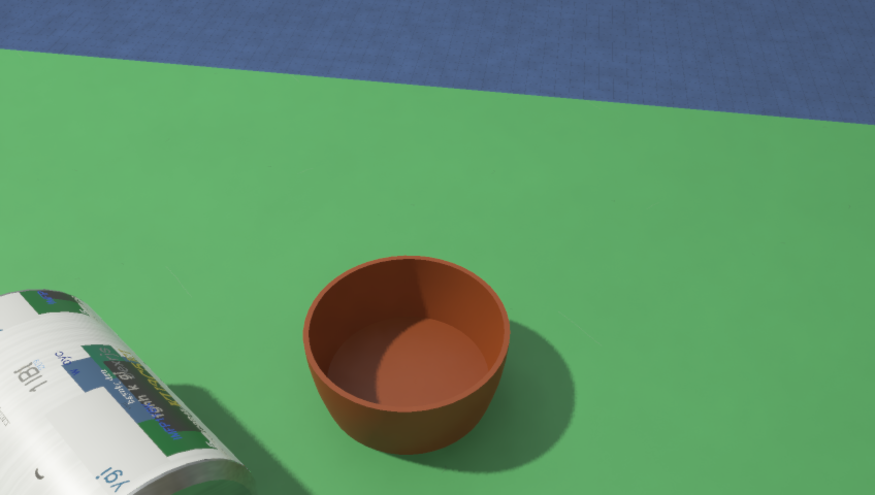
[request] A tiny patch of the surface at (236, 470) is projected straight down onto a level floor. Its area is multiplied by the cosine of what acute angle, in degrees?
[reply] 71°.
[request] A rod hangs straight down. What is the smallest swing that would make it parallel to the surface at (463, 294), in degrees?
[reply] 6°.
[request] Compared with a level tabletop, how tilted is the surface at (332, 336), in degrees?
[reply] 79°.
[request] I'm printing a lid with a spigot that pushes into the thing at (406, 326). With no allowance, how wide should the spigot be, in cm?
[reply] 7.7cm.
